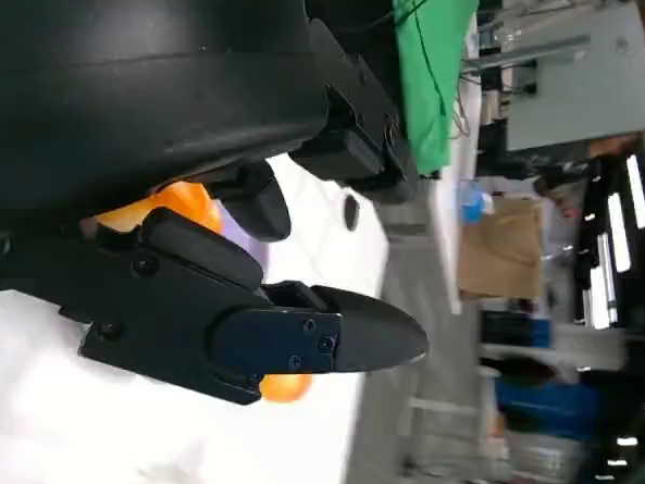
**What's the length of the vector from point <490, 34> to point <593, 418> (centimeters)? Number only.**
505

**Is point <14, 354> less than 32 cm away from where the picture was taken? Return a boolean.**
true

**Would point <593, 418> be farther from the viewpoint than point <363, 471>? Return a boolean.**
true

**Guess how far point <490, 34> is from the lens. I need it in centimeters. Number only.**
148

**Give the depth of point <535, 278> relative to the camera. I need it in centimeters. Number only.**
116

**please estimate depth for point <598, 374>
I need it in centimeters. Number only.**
492

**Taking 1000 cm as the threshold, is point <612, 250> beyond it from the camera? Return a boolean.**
false

